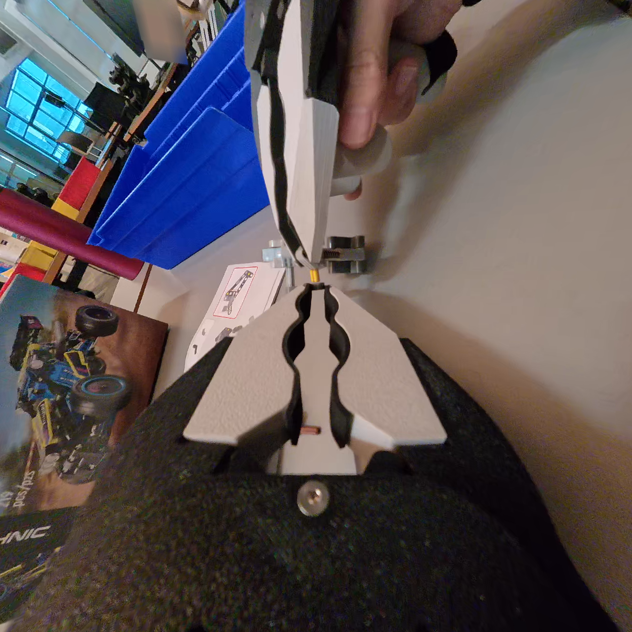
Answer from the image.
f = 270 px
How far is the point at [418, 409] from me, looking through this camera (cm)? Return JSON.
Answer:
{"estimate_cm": 7.1}
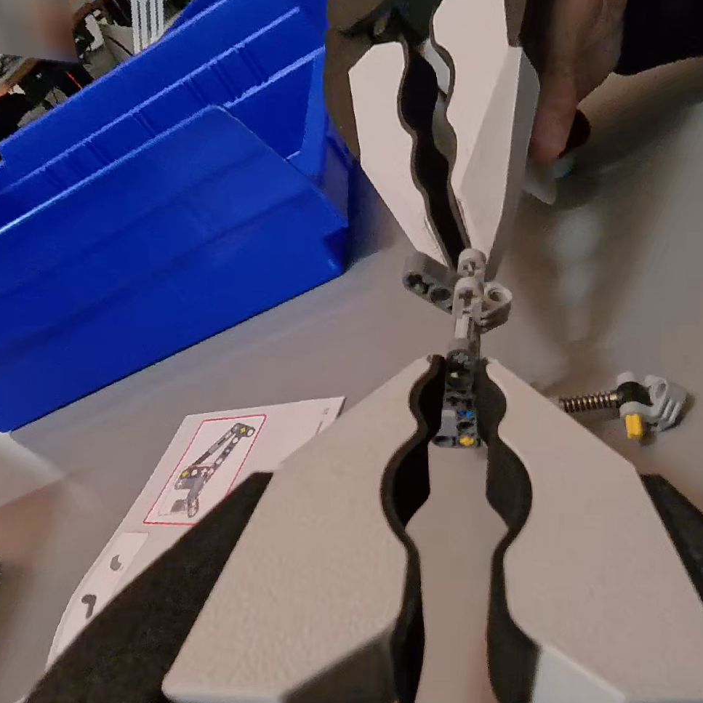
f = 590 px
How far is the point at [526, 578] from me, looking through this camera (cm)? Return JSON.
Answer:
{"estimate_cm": 7.2}
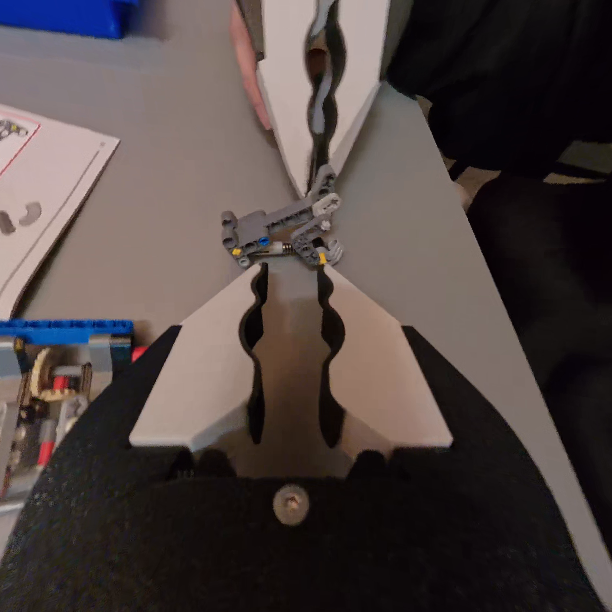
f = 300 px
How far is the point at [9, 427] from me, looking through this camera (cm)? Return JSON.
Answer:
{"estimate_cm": 10.6}
